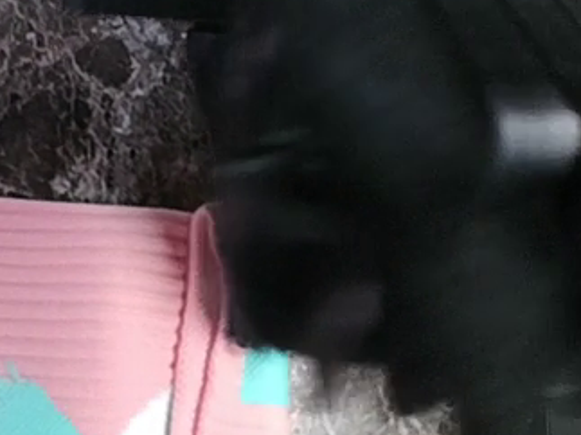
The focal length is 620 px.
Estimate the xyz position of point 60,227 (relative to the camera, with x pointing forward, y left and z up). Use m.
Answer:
(0.147, 0.058, -0.002)

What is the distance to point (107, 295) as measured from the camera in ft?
0.477

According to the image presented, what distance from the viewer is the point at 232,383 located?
0.147 meters

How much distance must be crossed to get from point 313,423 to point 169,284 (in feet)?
0.181

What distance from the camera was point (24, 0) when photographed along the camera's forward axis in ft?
0.550

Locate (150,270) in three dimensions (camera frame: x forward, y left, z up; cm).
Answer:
(15.1, 3.5, -1.3)

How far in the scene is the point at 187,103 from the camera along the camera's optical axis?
176mm

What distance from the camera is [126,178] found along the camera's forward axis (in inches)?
6.47

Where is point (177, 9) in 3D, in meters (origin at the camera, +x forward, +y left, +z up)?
(0.096, 0.018, 0.034)

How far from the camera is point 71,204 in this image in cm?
15.4

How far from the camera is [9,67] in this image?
0.527 ft

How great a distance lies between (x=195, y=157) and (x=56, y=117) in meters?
0.041

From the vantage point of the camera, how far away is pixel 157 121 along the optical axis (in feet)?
0.564

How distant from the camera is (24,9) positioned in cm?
16.7
